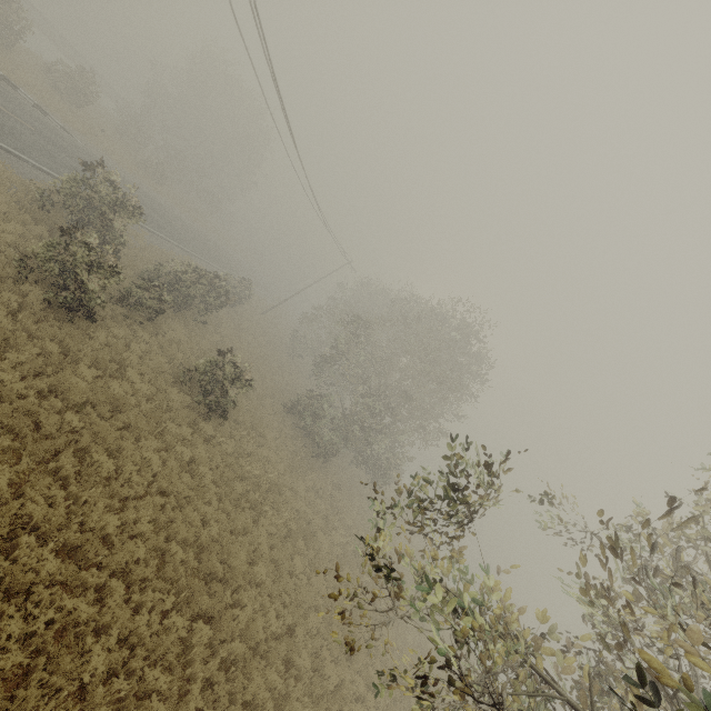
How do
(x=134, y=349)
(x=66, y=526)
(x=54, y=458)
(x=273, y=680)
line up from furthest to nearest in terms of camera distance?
(x=134, y=349)
(x=273, y=680)
(x=54, y=458)
(x=66, y=526)

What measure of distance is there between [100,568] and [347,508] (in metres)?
16.5

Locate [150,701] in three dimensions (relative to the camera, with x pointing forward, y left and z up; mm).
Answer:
(7062, 4072, -6875)

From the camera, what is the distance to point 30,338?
1031cm

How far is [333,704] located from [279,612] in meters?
2.99

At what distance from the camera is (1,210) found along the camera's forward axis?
1259cm

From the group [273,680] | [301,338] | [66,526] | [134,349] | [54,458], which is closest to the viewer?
[66,526]

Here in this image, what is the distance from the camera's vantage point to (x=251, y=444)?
16.9 m

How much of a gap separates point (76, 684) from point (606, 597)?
27.5ft

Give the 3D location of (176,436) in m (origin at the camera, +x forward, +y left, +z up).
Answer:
(12.84, 6.48, -2.91)

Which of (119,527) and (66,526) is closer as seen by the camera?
(66,526)

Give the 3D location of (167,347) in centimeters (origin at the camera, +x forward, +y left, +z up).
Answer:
(1606, 851, 38)

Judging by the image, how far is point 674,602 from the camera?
3.52m

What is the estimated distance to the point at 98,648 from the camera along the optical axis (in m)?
6.32

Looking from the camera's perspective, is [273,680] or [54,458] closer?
[54,458]

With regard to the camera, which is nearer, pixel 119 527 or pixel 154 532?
pixel 119 527

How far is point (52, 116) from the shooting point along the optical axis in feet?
79.5

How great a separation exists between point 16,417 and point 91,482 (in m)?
2.32

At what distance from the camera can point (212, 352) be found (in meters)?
20.0
